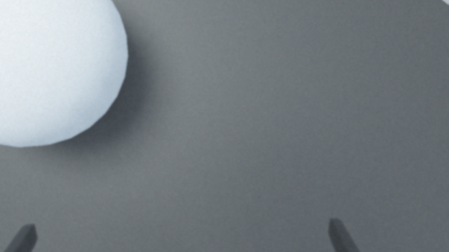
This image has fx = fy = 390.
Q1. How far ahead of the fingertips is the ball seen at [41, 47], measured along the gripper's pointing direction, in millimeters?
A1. 18 mm

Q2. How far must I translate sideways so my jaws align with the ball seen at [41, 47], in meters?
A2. 0.034 m to the left

